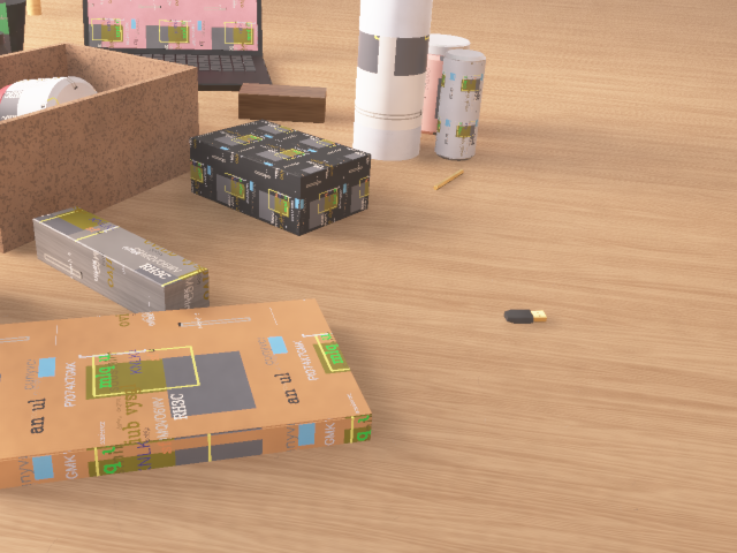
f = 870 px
| the can at column 460, row 104 z distance from camera (metres) | 1.09 |
| farther target (the box at column 119, row 263, the laptop at column 184, row 36) | laptop |
| the spot at pixel column 238, row 65 distance from viewpoint (metres) | 1.48 |
| the box at column 119, row 263 ↔ the laptop at column 184, row 36 distance (metres) | 0.92 |
| the spot at pixel column 321, row 300 range from camera (metres) | 0.77 |
| the spot at pixel column 701, row 419 depth from viewpoint (metres) | 0.64 |
